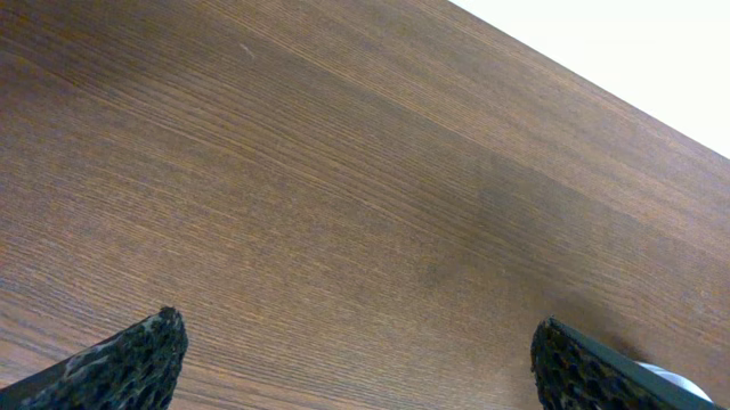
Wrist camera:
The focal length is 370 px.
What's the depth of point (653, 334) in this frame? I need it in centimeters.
36.1 centimeters

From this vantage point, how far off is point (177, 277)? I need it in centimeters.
24.5 centimeters

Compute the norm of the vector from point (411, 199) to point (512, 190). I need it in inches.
4.2 inches

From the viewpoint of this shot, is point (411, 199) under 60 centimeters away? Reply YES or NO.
YES

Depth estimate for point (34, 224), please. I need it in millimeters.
227 millimeters

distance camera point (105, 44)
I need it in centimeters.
26.8 centimeters

